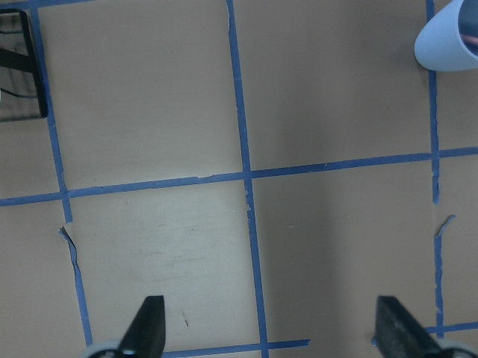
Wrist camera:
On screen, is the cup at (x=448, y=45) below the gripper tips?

no

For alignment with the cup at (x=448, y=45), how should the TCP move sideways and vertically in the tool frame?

19.1 centimetres right, 17.0 centimetres up

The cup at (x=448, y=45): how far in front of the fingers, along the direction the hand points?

20.3 centimetres

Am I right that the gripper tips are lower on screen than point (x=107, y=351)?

no

